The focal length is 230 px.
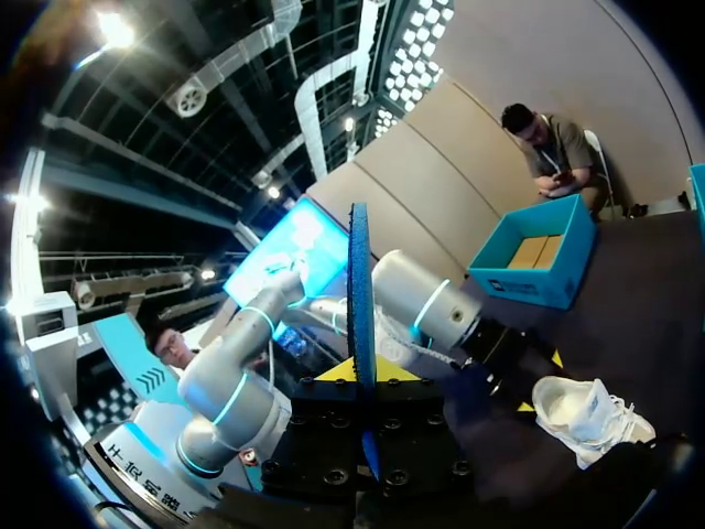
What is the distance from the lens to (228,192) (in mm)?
5280

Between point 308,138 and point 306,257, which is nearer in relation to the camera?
point 306,257

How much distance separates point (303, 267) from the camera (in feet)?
5.921

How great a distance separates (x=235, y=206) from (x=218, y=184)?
3.614 ft

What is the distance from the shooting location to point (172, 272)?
4562 mm

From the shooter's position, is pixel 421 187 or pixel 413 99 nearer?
pixel 421 187

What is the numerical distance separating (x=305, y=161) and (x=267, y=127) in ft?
5.981

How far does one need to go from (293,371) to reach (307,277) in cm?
106.0

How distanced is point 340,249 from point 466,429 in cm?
161.8

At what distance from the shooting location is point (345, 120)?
5.535 m

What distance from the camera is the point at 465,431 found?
42.0 centimetres

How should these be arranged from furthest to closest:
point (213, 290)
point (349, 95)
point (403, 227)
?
point (213, 290) → point (349, 95) → point (403, 227)

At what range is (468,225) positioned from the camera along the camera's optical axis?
2350 mm

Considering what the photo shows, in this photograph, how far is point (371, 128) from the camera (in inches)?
235.90

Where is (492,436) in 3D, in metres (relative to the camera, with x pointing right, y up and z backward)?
(0.267, -0.356, -0.349)

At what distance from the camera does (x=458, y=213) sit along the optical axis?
7.633 ft

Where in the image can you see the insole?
(362,299)

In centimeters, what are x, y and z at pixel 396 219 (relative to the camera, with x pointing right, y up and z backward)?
(26.5, 49.2, -218.8)
